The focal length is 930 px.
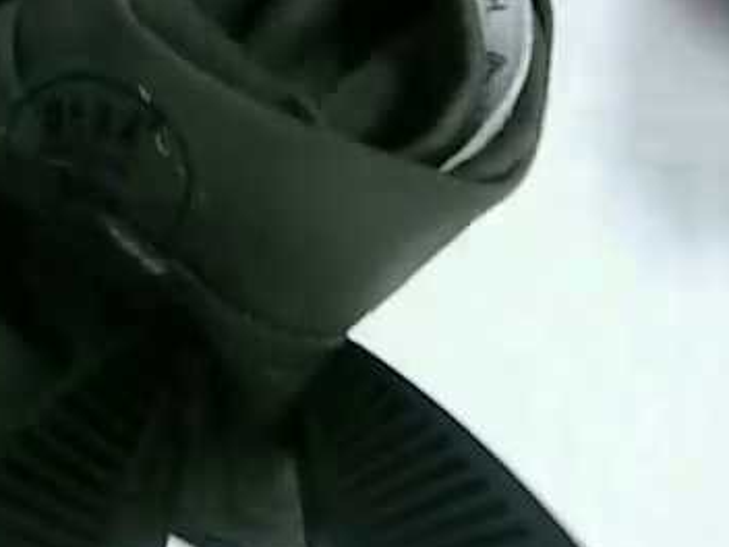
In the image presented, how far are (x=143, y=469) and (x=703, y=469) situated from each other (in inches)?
5.68

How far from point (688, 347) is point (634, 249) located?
0.078ft

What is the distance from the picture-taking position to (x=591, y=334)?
0.202 m

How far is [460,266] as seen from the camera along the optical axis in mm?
197

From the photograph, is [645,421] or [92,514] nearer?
[92,514]

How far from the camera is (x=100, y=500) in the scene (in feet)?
0.310

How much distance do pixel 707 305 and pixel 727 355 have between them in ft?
0.038

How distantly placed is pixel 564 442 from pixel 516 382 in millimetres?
17

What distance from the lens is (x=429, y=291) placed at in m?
0.198

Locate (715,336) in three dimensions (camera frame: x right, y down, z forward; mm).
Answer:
(73, 13, 203)

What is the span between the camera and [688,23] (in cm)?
19.0

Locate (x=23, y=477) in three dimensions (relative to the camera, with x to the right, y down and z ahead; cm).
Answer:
(-3.5, 2.1, 9.5)

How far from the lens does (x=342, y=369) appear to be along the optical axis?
0.120 m

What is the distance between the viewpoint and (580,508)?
209mm

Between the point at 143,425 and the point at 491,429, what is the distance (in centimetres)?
11.3

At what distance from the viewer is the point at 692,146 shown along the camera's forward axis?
0.640 ft

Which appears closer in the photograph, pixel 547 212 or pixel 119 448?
pixel 119 448

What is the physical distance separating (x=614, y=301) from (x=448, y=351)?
36 mm

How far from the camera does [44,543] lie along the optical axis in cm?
8.8

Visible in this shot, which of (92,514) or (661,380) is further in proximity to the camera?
(661,380)

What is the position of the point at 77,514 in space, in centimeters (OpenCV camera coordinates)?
(-2.8, 2.4, 9.2)
